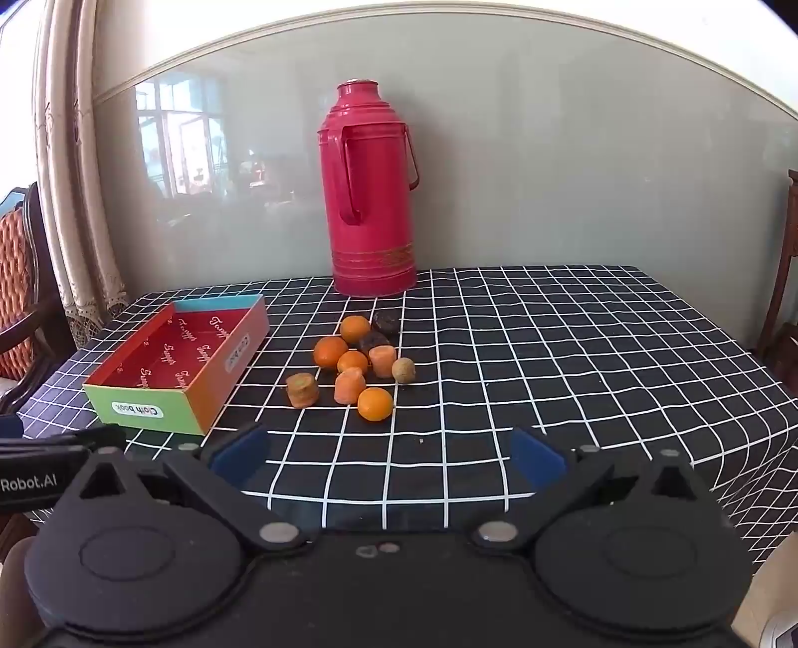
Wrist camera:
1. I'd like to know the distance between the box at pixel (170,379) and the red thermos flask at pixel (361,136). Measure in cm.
Roughly 42.2cm
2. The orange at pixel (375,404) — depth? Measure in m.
Roughly 0.327m
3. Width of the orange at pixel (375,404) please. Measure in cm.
Roughly 3.2cm
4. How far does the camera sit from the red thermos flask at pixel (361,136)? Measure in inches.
Roughly 18.8in
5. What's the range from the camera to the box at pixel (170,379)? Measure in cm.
Roughly 41.3cm
